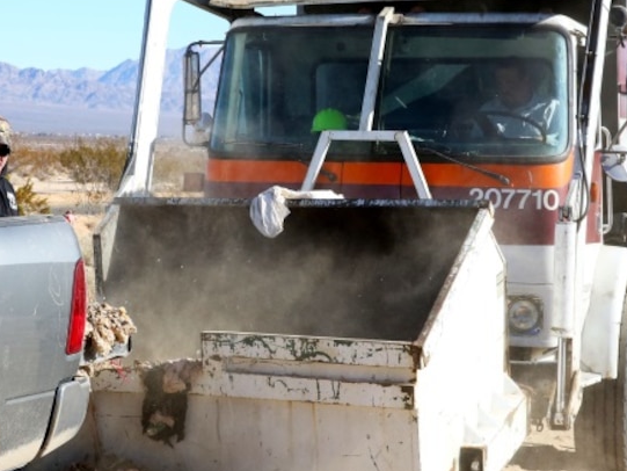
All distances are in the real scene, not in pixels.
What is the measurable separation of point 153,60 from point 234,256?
1.46m

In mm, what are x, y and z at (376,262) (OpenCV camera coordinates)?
(323, 140, 7845)

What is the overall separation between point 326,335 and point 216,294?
62 centimetres

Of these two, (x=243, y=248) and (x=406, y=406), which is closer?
(x=406, y=406)

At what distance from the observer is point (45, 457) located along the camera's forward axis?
22.9 feet

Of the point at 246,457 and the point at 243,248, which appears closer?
the point at 246,457

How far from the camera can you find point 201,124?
8.88 m

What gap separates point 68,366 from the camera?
18.9 feet

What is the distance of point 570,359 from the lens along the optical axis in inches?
311

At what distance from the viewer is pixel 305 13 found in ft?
30.0

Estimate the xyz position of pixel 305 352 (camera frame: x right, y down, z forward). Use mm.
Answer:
(-35, 482, 6271)

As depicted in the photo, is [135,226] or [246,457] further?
[135,226]

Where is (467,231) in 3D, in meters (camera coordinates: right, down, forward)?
(0.77, -0.02, 7.62)

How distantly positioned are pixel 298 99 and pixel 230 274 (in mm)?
1149

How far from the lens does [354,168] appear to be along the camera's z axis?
8.08 m

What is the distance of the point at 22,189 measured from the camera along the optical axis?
82.5 feet

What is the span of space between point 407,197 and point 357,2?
135 cm

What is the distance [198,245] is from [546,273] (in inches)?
71.3

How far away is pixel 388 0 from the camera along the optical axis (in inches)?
334

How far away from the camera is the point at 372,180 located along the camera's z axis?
805cm

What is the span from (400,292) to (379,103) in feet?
3.65
